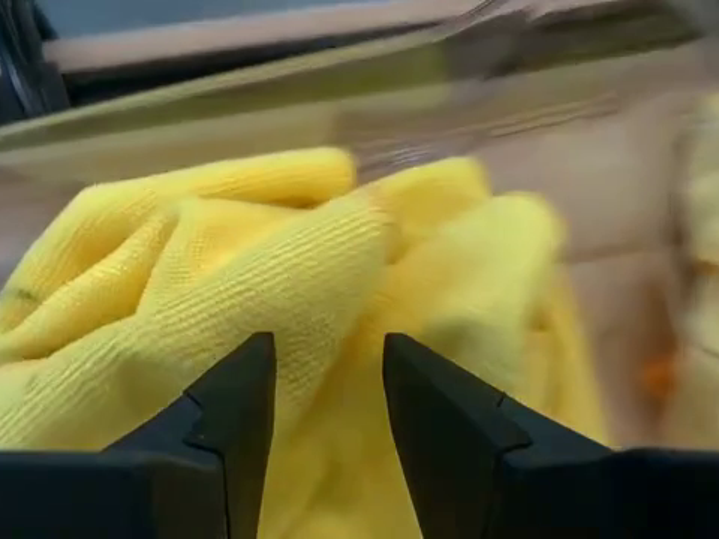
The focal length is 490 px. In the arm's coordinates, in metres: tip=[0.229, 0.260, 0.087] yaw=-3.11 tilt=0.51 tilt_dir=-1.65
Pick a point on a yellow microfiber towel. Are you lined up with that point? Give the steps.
Yellow microfiber towel: pixel (202, 255)
Spot straight below the gripper: (328, 357)
Gap right in the image ≈ -0.032 m
Gap up in the image ≈ 0.027 m
Image right, in the arm's axes = (cos(yaw), sin(yaw)) = (cos(-3.11), sin(-3.11)) = (-1.000, -0.032)
Image up, in the arm's axes = (-sin(yaw), cos(yaw)) = (0.032, -1.000)
Move = gap right × image right + gap up × image up = -0.032 × (-1.000, -0.032) + 0.027 × (0.032, -1.000) = (0.033, -0.026) m
New position = tip + move = (0.229, 0.260) + (0.033, -0.026) = (0.262, 0.234) m
Length of the move = √(0.033² + (-0.026)²) = 0.042 m
Lined up (within 0.02 m)? 0.042 ≥ 0.02, so no
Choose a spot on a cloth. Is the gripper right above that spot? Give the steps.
Cloth: pixel (718, 399)
Spot straight below the gripper: (328, 357)
Gap right in the image ≈ 0.158 m
Gap up in the image ≈ -0.018 m
Image right, in the arm's axes = (cos(yaw), sin(yaw)) = (cos(-3.11), sin(-3.11)) = (-1.000, -0.032)
Image up, in the arm's axes = (-sin(yaw), cos(yaw)) = (0.032, -1.000)
Move = gap right × image right + gap up × image up = 0.158 × (-1.000, -0.032) + (-0.018) × (0.032, -1.000) = (-0.159, 0.013) m
New position = tip + move = (0.229, 0.260) + (-0.159, 0.013) = (0.070, 0.273) m
Length of the move = √((-0.159)² + 0.013²) = 0.160 m
Lined up (within 0.02 m)? 0.160 ≥ 0.02, so no
